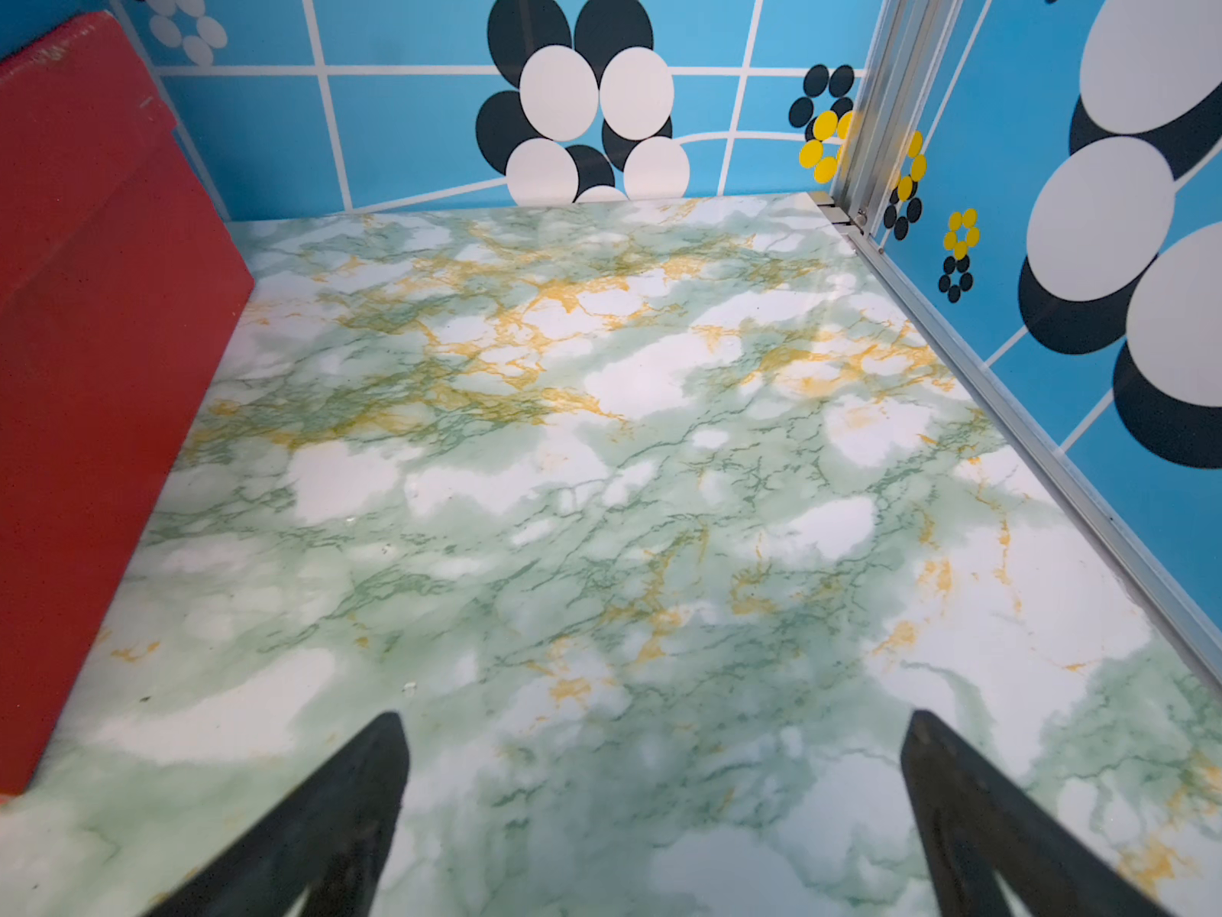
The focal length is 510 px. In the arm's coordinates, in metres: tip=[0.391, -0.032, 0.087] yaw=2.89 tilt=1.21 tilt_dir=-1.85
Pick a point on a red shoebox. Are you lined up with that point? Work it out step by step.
Red shoebox: at (65, 281)
Going straight down, the gripper lands at: (627, 820)
Offset right in the picture ~ -0.193 m
Offset up in the picture ~ 0.125 m
Picture right, in the arm's axes = (cos(yaw), sin(yaw)) = (cos(2.89), sin(2.89)) = (-0.969, 0.249)
Picture up, in the arm's axes = (-sin(yaw), cos(yaw)) = (-0.249, -0.969)
Move = offset right * picture right + offset up * picture up = -0.193 * (-0.969, 0.249) + 0.125 * (-0.249, -0.969) = (0.156, -0.169) m
New position = tip + move = (0.391, -0.032) + (0.156, -0.169) = (0.547, -0.201) m
Distance to move = sqrt(0.156**2 + (-0.169)**2) = 0.230 m
Lined up (within 0.02 m)? 0.230 >= 0.02, so no
